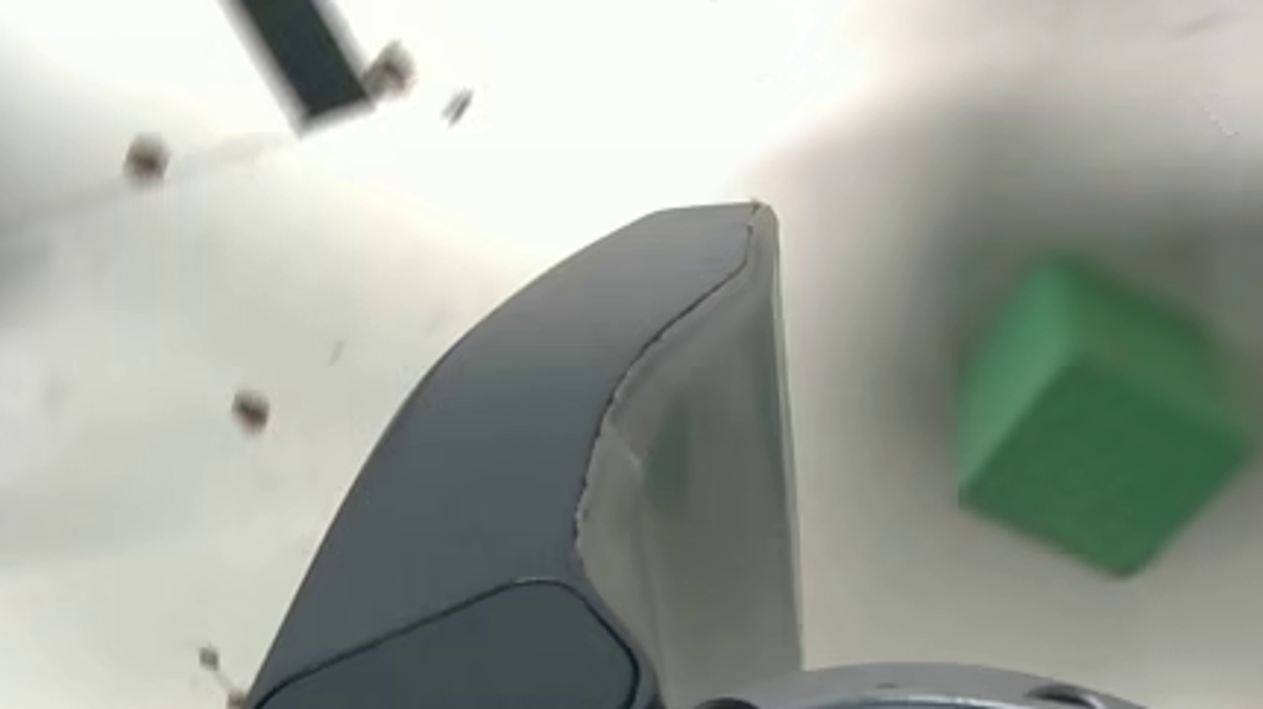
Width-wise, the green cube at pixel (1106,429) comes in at 5.5 centimeters.
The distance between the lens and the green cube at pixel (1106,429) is 19.9 centimeters.
